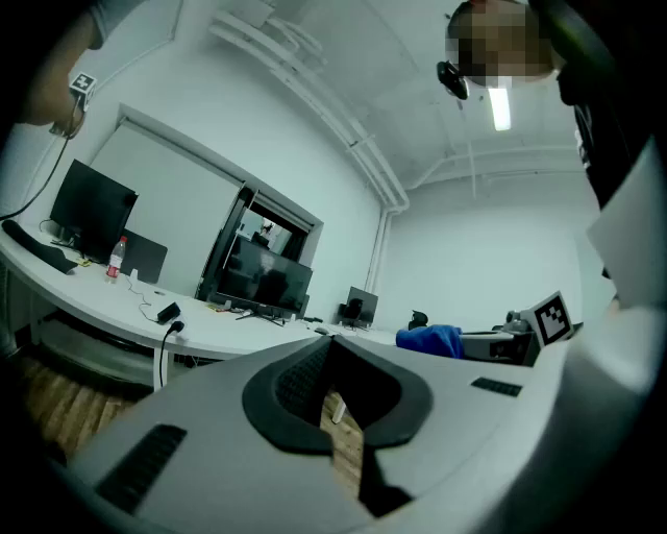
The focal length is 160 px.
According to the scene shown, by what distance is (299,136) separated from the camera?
1368 millimetres

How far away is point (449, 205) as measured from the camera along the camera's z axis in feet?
6.850

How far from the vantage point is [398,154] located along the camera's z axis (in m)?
2.214

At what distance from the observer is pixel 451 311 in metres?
1.691

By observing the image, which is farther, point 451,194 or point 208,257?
point 451,194

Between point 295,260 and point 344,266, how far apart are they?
58.5 cm

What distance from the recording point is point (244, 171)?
1047 mm

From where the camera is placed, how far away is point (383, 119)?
172.1 cm

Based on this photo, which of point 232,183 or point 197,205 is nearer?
point 197,205

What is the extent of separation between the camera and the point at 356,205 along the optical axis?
2.044 m

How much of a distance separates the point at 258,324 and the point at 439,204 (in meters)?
2.909

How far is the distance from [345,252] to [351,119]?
149.8 cm

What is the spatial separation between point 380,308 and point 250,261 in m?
2.018

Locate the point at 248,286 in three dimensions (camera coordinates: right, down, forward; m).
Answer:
(-0.517, 0.152, 0.899)

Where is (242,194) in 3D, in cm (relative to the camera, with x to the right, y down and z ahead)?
(-80.8, -60.9, 123.8)

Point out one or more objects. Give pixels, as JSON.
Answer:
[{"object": "bottle", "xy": [116, 259]}]

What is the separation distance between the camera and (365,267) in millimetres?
2209
